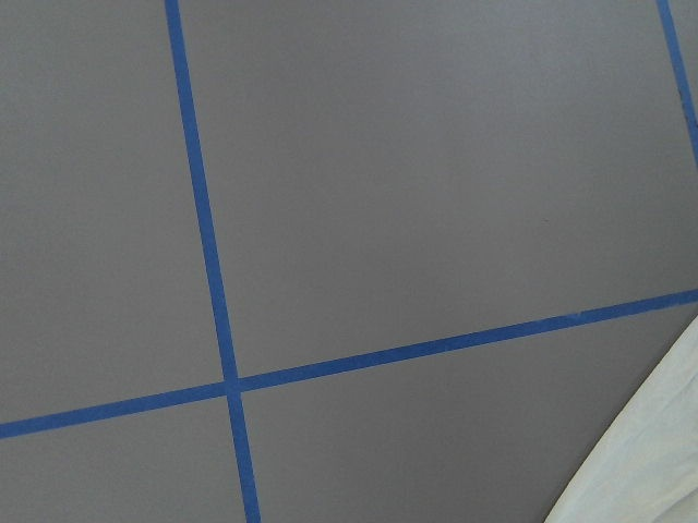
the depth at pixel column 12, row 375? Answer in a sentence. In this image, the depth of pixel column 12, row 375 is roughly 13.7 inches.
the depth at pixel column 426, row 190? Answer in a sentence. In this image, the depth of pixel column 426, row 190 is roughly 15.3 inches.
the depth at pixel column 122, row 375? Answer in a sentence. In this image, the depth of pixel column 122, row 375 is roughly 14.0 inches.
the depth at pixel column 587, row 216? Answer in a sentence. In this image, the depth of pixel column 587, row 216 is roughly 15.8 inches.
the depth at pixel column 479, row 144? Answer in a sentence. In this image, the depth of pixel column 479, row 144 is roughly 15.6 inches.
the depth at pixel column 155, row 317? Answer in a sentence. In this image, the depth of pixel column 155, row 317 is roughly 14.2 inches.
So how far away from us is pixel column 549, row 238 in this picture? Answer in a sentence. The camera sees pixel column 549, row 238 at a depth of 15.6 inches.
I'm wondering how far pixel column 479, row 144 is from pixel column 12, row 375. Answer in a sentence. A straight line from pixel column 12, row 375 to pixel column 479, row 144 would be 14.9 inches long.
